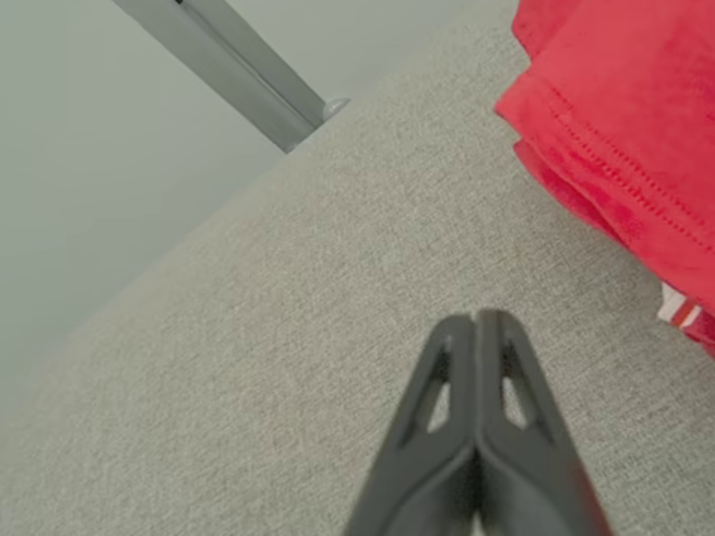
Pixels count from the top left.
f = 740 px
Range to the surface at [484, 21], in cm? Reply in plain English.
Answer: Relative to the camera, the surface at [484, 21] sits at a depth of 40 cm.
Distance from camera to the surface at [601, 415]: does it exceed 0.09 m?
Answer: yes
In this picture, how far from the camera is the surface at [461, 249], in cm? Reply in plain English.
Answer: The estimated depth of the surface at [461, 249] from the camera is 29 cm.
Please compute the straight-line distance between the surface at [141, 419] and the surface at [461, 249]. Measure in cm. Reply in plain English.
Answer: The straight-line distance between the surface at [141, 419] and the surface at [461, 249] is 19 cm.
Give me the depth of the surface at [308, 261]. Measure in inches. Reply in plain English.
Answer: In camera coordinates, the surface at [308, 261] has a depth of 14 in.
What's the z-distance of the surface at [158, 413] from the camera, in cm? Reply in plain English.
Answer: The camera sees the surface at [158, 413] at a depth of 37 cm.
